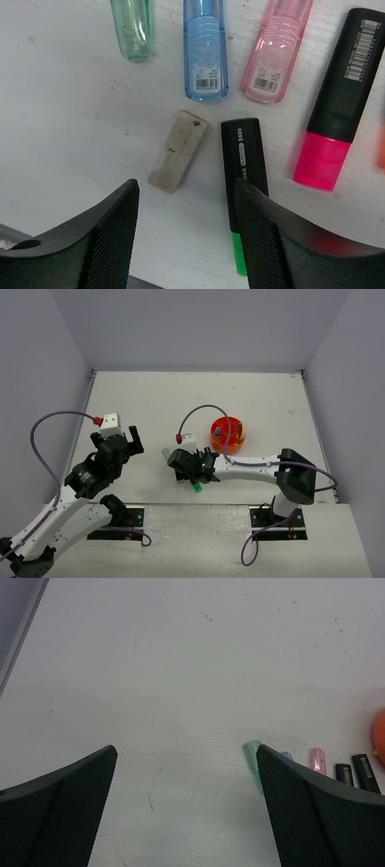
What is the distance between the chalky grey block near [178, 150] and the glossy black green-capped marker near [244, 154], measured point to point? The distance is about 4.2 cm.
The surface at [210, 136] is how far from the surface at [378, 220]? About 12.3 cm apart.
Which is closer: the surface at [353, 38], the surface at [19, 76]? Should be the surface at [353, 38].
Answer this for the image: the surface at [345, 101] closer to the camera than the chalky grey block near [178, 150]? Yep
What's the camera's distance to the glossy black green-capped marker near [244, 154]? I'd estimate 19.3 cm.
